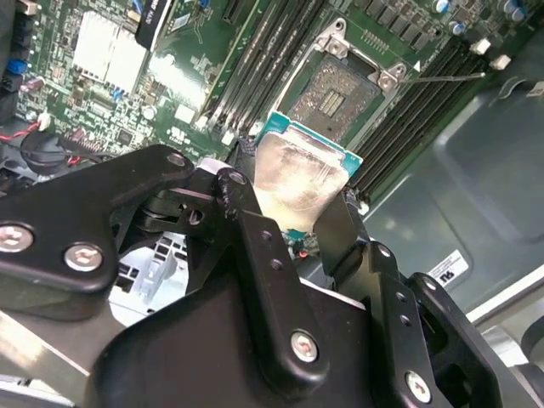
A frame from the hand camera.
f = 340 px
I need the actual distance from the cpu at (298, 175) to point (276, 132), not the on-screen one. Answer in centimetres.
Answer: 2.1 centimeters
Point (280, 165) is how far from the camera?
A. 6.7 centimeters
B. 14.1 centimeters
C. 3.1 centimeters
D. 30.0 centimeters
Answer: B.
which one is more distant point (276, 132) or point (475, 279)
A. point (475, 279)
B. point (276, 132)
Answer: A.
Distance of the cpu at (298, 175) from the lens?
A. 7.3 centimeters
B. 3.7 centimeters
C. 14.4 centimeters
Answer: C.
What distance is point (444, 294) from the camera at?
A. 21.1 centimeters
B. 11.0 centimeters
Answer: B.
Can you tell how far point (55, 189) is from the camera?
A. 2.5 centimeters
B. 11.8 centimeters
C. 4.2 centimeters
D. 7.0 centimeters
Answer: D.
Of point (296, 313) and point (133, 92), which is a longer way from the camera?
A. point (296, 313)
B. point (133, 92)
Answer: B.
Determine the distance from point (296, 313) to point (133, 92).
A. 44.4 centimeters
B. 24.7 centimeters
Answer: B.
